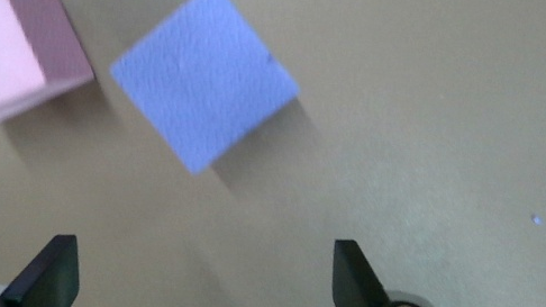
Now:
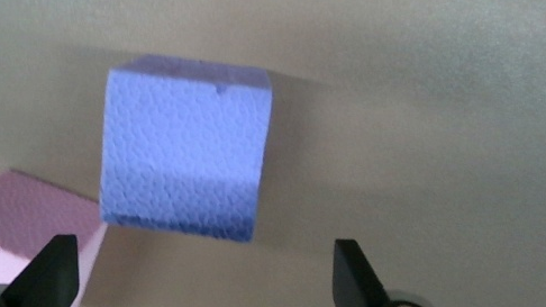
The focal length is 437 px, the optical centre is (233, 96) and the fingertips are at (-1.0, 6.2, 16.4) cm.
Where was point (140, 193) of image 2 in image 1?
[155, 78]
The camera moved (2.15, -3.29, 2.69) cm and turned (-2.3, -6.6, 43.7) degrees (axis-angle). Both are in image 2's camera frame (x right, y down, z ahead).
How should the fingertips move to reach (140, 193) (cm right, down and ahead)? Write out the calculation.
Same point in image 1: (155, 78)
Lens distortion: small
With the camera's turn undone = (155, 78) rotated by (2.3, 6.6, -43.7) degrees = (204, 102)
Disparity in y = 102 - 193 = -91 px
Pixels from centre = 102 - 96 = 6 px
Depth = (focal length * move down - pixels from centre * move ahead) / disparity = (437 * (-3.29) - 6 * 2.69) / (-91) = (-1437.73 - 16.14) / (-91) = -1453.87 / (-91) = 16.0 cm
Right of the camera = (x - centre x) * depth / focal length = (140 - 233) * 16.0 / 437 = -3.4 cm
Down from the camera = (y - centre y) * depth / focal length = (193 - 96) * 16.0 / 437 = 3.6 cm
From the fingertips = (right, down, depth) - fingertips = (-3.4, 3.6, 16.0) - (-1.0, 6.2, 16.4) = (-2.4, -2.6, -0.4) cm
Would the fingertips close on that exact spot? no
